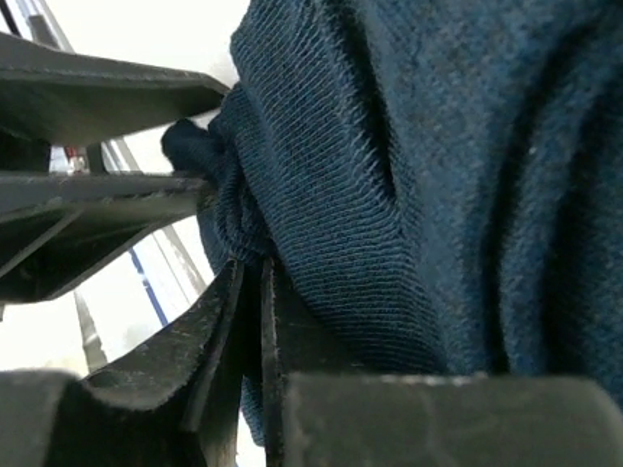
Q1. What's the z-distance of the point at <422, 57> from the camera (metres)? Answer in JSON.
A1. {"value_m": 0.062}

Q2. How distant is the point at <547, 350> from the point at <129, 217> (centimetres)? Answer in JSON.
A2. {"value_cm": 10.8}

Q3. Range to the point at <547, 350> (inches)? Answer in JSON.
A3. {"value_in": 2.8}

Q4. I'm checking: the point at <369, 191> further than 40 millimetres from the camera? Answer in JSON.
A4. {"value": true}

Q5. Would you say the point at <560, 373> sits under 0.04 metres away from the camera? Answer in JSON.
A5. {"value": false}

